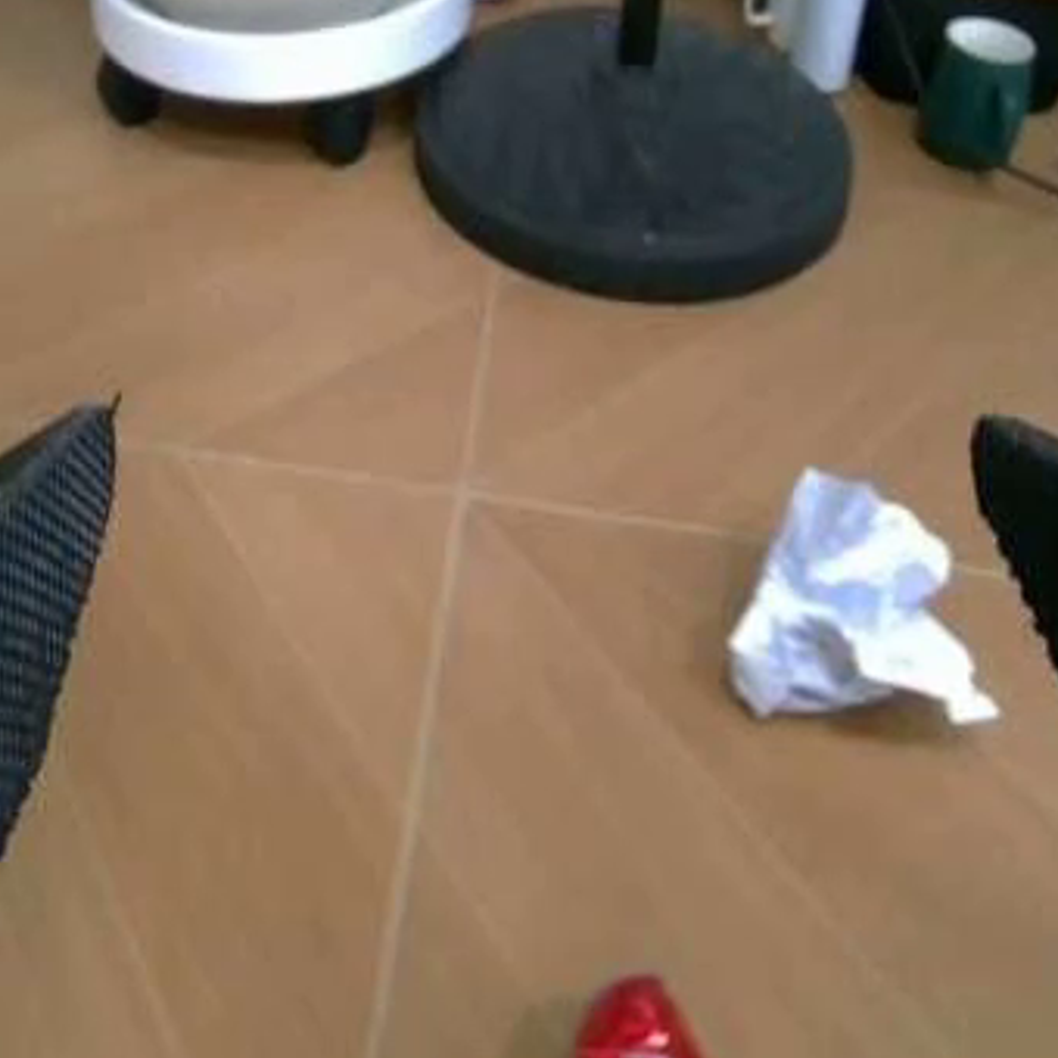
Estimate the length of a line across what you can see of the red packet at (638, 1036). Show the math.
True span ≈ 4.8 cm
Edge pixels: (577, 1036), (692, 1036)
Apparent span = 692 − 577 = 115 px
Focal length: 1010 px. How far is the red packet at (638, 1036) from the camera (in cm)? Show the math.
Distance = focal length × true span ÷ apparent span = 1010 × 4.8 ÷ 115 = 42.2 cm
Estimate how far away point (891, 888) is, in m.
0.516
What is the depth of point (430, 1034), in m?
0.466
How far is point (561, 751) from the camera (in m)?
0.564
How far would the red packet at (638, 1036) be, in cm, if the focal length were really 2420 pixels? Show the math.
Distance = focal length × true span ÷ apparent span = 2420 × 4.8 ÷ 115 = 101.0 cm
